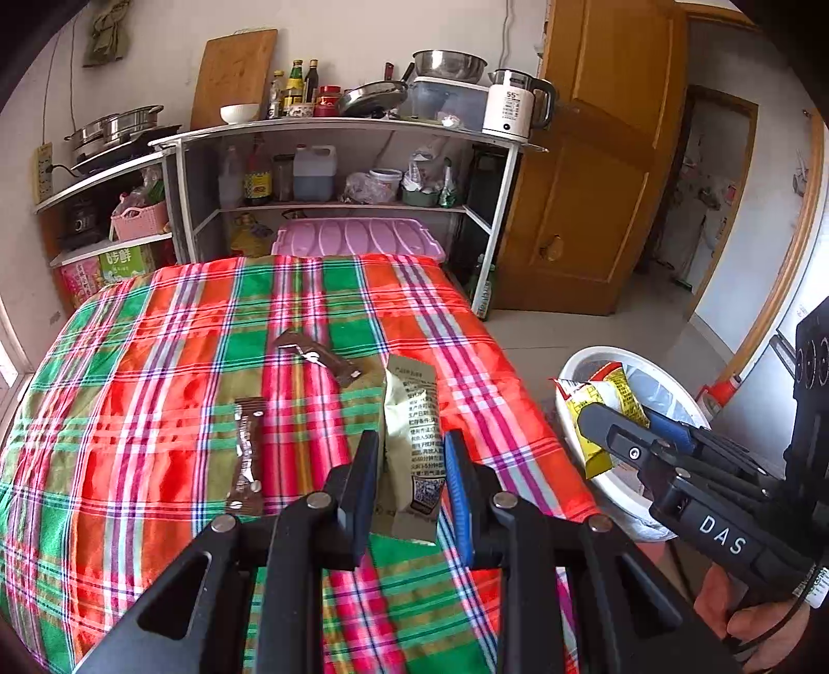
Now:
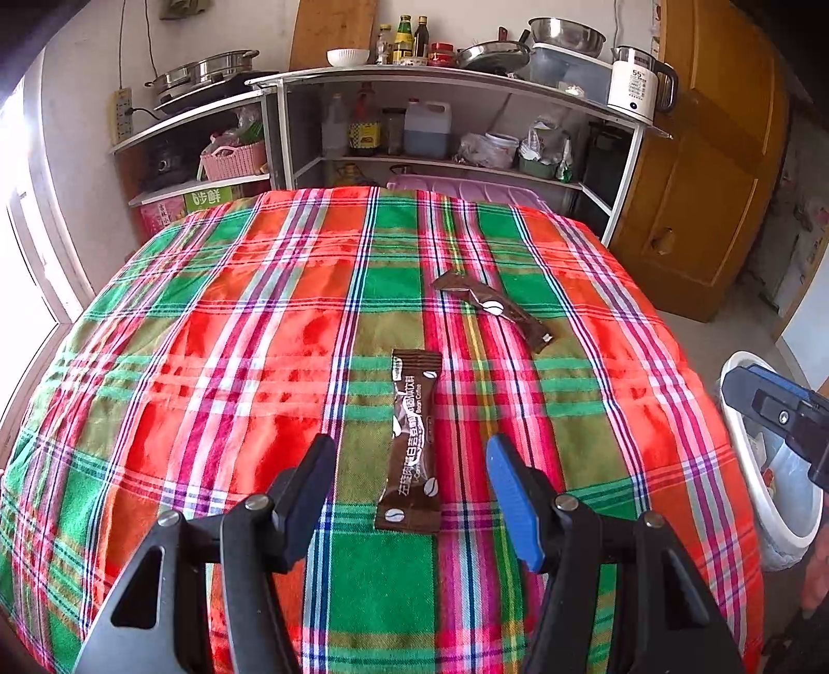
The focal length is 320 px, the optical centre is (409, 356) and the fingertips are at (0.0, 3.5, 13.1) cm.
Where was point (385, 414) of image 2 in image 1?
[233, 443]
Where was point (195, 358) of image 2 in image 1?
[117, 416]
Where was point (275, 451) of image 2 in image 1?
[170, 474]
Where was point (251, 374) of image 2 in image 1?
[153, 424]
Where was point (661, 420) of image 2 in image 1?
[460, 427]
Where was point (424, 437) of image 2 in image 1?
[252, 455]
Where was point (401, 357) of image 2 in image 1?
[241, 403]
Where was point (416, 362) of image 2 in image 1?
[250, 406]
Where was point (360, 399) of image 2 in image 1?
[218, 435]
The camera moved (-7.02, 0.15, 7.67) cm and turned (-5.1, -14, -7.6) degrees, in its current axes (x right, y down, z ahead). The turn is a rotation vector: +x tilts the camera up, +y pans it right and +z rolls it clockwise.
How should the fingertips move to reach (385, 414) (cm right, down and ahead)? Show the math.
Same point in image 1: (233, 443)
Lens distortion: too large to triangulate
Estimated depth ≈ 15.8 cm
Right of the camera = (x − centre x) × depth ÷ focal length = (385 − 409) × 15.8 ÷ 320 = -1.2 cm
Down from the camera = (y − centre y) × depth ÷ focal length = (414 − 356) × 15.8 ÷ 320 = 2.9 cm
From the fingertips = (right, down, depth) − fingertips = (-1.2, 2.9, 15.8) − (0.0, 3.5, 13.1) = (-1.2, -0.6, 2.7) cm
Would the fingertips close on that exact spot? no
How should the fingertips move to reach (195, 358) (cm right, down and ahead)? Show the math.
Same point in image 1: (117, 416)
Lens distortion: too large to triangulate
Estimated depth ≈ 17.2 cm
Right of the camera ≈ -13.8 cm
Down from the camera ≈ 0.1 cm
From the fingertips = (right, down, depth) − fingertips = (-13.8, 0.1, 17.2) − (0.0, 3.5, 13.1) = (-13.8, -3.4, 4.1) cm
Would the fingertips close on that exact spot? no
